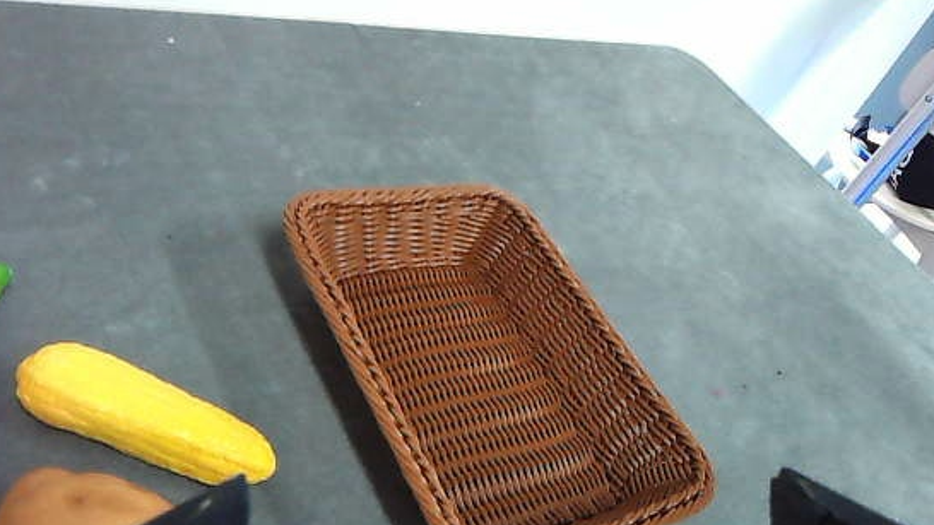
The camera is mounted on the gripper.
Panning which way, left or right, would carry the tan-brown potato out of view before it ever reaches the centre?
right

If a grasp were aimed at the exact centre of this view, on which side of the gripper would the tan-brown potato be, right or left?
left

